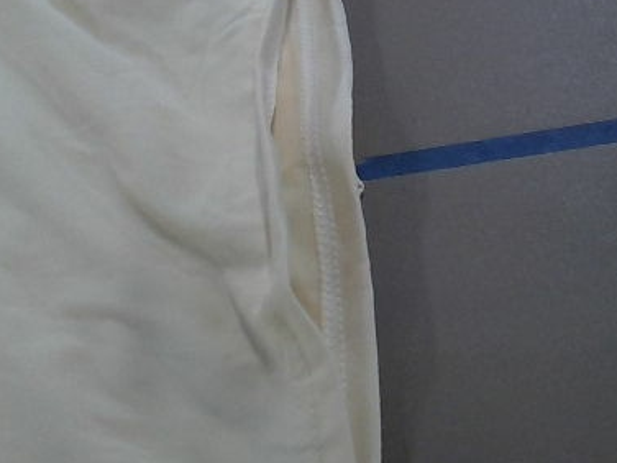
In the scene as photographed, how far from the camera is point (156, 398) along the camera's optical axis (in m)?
0.27

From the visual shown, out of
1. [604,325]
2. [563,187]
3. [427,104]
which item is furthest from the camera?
[427,104]

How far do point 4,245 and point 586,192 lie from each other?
0.722 ft

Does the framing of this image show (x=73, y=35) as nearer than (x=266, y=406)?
No

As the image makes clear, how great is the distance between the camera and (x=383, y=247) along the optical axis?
281 millimetres

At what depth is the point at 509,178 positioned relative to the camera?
28.0cm

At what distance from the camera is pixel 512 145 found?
0.29 meters

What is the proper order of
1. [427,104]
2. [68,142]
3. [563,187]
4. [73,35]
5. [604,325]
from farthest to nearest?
[73,35] > [68,142] > [427,104] > [563,187] > [604,325]

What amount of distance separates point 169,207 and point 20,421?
0.09 metres

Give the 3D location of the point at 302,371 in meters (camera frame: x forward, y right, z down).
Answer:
(0.264, -0.002, 0.049)

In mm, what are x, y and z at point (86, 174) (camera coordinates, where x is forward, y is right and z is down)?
(314, -88, -22)

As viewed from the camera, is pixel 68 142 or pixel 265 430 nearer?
pixel 265 430

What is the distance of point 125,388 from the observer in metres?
0.27

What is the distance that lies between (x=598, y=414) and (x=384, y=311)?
0.264 feet

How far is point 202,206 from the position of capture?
0.30 metres

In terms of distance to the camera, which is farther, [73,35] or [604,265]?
[73,35]

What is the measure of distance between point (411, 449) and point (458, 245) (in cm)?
7.5

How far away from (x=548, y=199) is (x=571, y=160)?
1.8 centimetres

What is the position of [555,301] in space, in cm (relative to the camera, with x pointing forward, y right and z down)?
(25.6, 8.5, 2.4)

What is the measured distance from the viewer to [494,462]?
0.782 feet

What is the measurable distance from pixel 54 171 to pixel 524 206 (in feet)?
0.61

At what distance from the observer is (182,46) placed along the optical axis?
1.140 feet

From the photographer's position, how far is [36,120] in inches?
12.96
